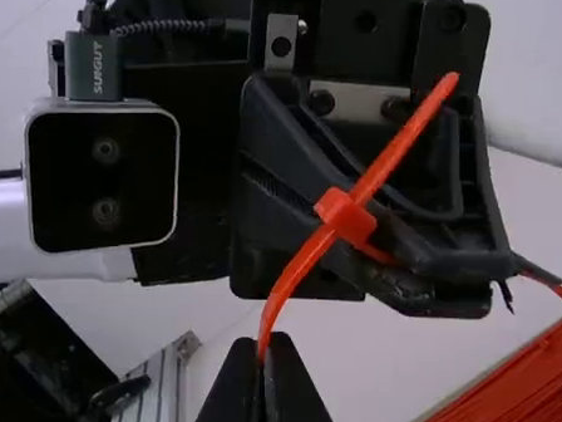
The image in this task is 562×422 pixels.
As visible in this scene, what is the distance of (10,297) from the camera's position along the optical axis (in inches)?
69.03

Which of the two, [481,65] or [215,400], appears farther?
[481,65]

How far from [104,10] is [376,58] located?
0.079m

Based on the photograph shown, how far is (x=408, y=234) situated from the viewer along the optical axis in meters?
0.083

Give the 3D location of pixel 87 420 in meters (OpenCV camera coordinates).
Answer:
(-0.831, 0.893, 2.114)

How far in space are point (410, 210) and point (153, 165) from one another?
3.13 inches

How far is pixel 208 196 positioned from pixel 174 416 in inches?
25.48

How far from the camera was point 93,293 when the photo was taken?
83.2 cm

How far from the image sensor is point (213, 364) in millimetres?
814

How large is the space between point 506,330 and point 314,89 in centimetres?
49.6

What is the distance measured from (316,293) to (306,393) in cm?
9.9

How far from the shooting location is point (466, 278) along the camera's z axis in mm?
77

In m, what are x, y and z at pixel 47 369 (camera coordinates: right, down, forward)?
(-0.958, 0.649, 2.002)

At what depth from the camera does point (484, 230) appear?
8.9 centimetres

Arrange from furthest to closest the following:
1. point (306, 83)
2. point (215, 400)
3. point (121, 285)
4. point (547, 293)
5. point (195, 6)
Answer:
point (121, 285), point (547, 293), point (195, 6), point (306, 83), point (215, 400)

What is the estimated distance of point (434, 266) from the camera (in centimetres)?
7.7

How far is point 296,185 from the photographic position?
0.368 feet

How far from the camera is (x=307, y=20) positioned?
144 mm

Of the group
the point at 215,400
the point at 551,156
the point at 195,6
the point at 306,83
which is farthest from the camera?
the point at 551,156

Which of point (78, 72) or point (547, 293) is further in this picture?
point (547, 293)

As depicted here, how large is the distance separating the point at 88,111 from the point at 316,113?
61 mm

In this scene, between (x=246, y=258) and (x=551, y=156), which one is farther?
(x=551, y=156)

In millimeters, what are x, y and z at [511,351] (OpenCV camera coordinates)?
(234, 142, 516)
